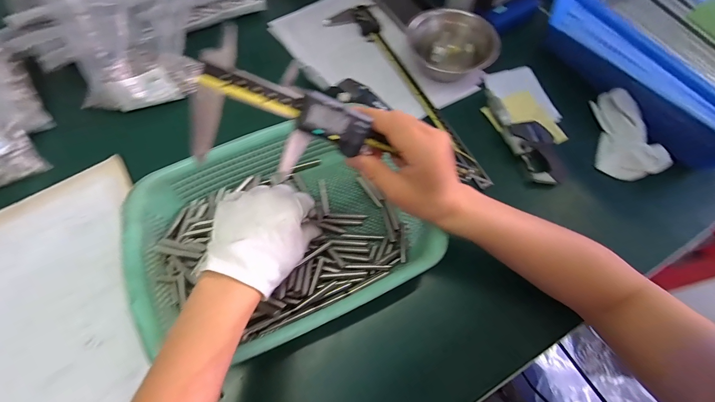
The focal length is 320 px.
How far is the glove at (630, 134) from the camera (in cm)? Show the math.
Opposite edges: (600, 94), (652, 174)
Actual size ≈ 12.9 cm
Apparent size = √((652 - 600)² + (174 - 94)²) = 95 px
Distance = focal length · actual size / apparent size = 320 · 12.9 / 95 = 43.5 cm
